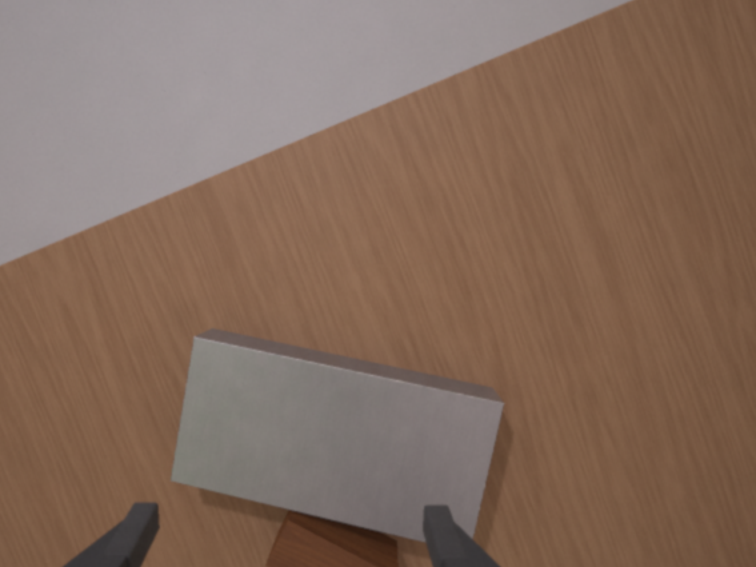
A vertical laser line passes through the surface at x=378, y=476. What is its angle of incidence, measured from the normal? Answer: 0 degrees.
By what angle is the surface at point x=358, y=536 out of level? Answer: 90 degrees.
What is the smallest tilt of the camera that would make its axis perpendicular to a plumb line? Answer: 86 degrees.
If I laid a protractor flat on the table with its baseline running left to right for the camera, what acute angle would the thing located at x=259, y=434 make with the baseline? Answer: 11 degrees.
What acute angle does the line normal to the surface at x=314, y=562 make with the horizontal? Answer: 90 degrees.
